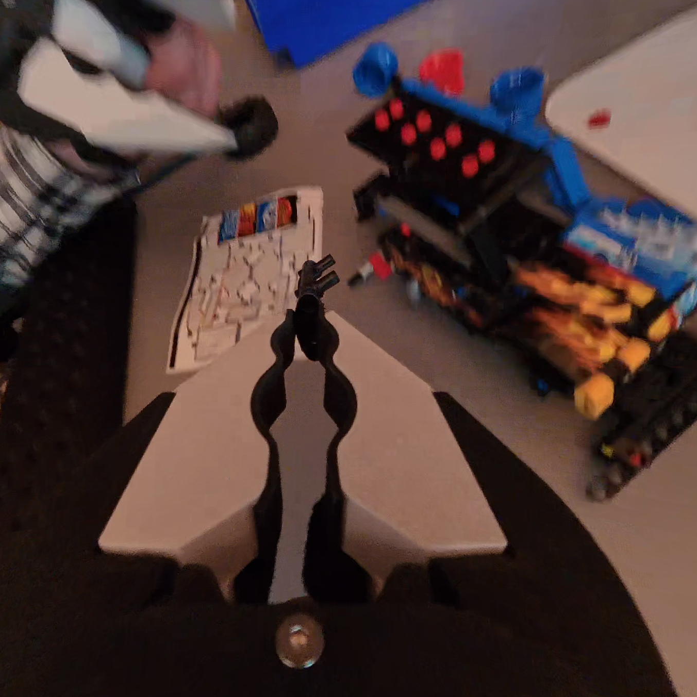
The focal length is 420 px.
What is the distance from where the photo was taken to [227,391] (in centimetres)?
9.2

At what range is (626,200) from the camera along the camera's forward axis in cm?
23.6

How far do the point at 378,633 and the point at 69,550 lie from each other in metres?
0.046

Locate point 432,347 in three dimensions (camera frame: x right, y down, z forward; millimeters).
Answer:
(42, 0, 223)

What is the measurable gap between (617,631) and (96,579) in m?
0.071

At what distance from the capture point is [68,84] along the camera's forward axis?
0.153 m

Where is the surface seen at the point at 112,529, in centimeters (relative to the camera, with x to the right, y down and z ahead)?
(-3.7, 2.9, 6.1)

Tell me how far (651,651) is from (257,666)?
0.049 metres

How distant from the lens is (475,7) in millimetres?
369

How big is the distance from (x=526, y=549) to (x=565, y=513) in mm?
11

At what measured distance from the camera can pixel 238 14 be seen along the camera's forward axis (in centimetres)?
53.0

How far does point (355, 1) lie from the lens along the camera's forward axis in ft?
1.239

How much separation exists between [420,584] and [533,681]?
1.6 centimetres

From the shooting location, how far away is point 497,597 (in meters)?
0.060

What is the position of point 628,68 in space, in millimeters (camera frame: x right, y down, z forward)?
(168, -171, 277)

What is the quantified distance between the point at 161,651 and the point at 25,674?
0.66 inches

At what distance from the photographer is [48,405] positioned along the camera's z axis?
0.831ft

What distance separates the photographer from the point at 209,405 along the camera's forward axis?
8.7 centimetres
